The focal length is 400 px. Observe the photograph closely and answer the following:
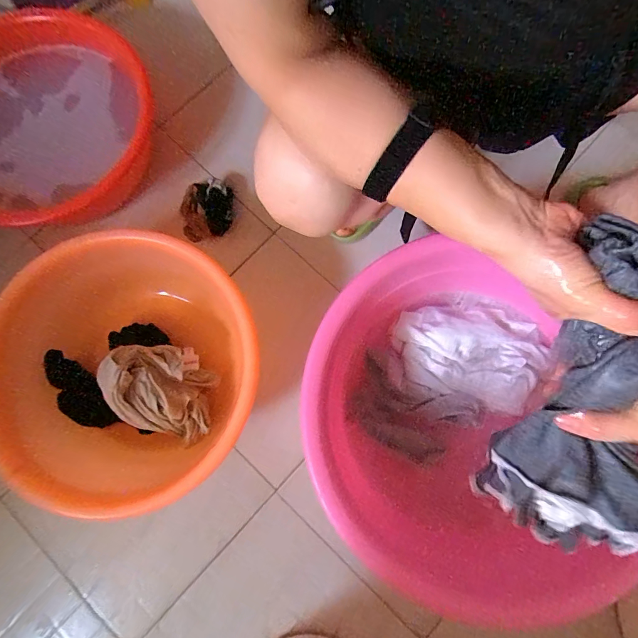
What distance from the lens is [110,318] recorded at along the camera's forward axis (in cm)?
67.9

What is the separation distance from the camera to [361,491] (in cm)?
55.7

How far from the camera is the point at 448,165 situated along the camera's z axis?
28.6 centimetres

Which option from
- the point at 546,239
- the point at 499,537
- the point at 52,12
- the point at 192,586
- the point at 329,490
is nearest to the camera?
the point at 546,239

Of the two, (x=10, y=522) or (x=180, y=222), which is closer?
(x=10, y=522)

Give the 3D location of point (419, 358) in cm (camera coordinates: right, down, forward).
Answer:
(15.6, 6.1, 61.4)

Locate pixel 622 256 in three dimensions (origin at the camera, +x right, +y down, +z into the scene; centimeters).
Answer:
(20.1, -4.1, 26.3)

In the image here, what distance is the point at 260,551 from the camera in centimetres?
60.2

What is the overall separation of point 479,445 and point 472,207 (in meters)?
0.41

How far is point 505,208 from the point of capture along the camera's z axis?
11.23 inches

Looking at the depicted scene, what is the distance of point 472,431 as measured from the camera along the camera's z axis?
1.926 feet

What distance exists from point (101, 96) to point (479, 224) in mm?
801

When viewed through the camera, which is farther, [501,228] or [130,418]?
[130,418]

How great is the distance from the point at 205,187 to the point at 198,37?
429mm

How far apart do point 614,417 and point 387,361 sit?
33.2 cm

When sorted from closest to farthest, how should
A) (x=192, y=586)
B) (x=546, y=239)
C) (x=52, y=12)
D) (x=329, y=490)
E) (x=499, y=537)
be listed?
(x=546, y=239) < (x=329, y=490) < (x=499, y=537) < (x=192, y=586) < (x=52, y=12)

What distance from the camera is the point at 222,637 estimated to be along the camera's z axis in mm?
576

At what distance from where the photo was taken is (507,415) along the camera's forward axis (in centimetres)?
58.8

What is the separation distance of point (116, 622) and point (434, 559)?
18.44 inches

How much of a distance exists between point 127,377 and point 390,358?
37.5cm

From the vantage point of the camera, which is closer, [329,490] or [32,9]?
[329,490]

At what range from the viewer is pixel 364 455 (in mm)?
573

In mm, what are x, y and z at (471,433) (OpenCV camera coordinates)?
(226, 169, 586)
